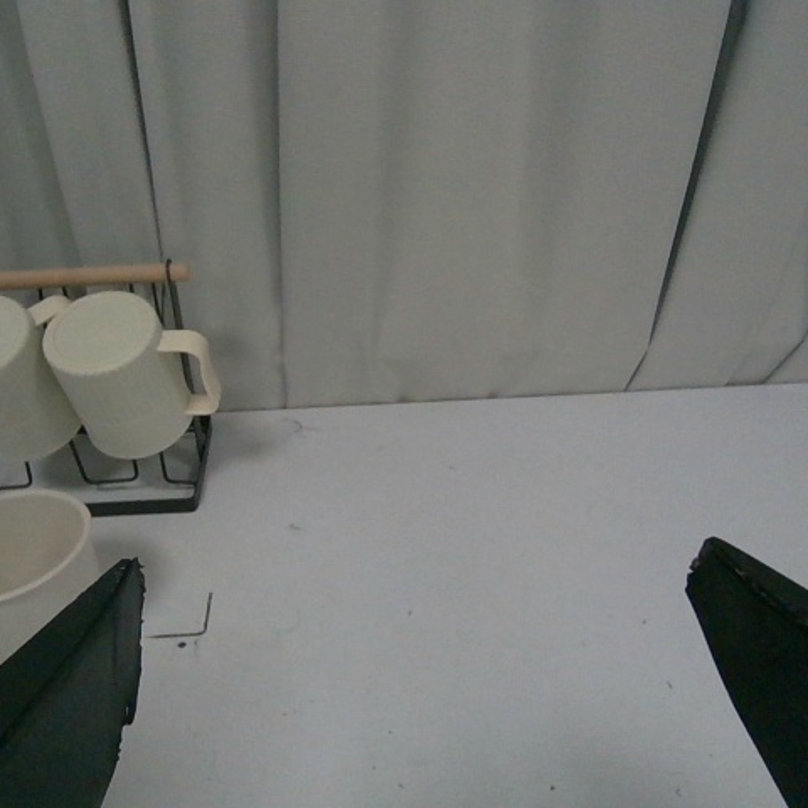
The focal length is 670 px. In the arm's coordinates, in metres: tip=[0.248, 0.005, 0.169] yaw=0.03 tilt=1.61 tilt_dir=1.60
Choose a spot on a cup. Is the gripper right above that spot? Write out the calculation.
Cup: pixel (108, 349)
Spot straight below the gripper: below the image
Gap right in the image ≈ -0.157 m
Gap up in the image ≈ 0.312 m
Image right, in the arm's axes = (cos(yaw), sin(yaw)) = (cos(0.03), sin(0.03)) = (1.000, 0.030)
Image up, in the arm's axes = (-sin(yaw), cos(yaw)) = (-0.030, 1.000)
Move = gap right * image right + gap up * image up = -0.157 * (1.000, 0.030) + 0.312 * (-0.030, 1.000) = (-0.166, 0.307) m
Goal = tip + move = (0.248, 0.005) + (-0.166, 0.307) = (0.082, 0.312) m
Length of the move = sqrt((-0.166)^2 + 0.307^2) = 0.349 m
Lined up (within 0.02 m)? 0.349 >= 0.02, so no
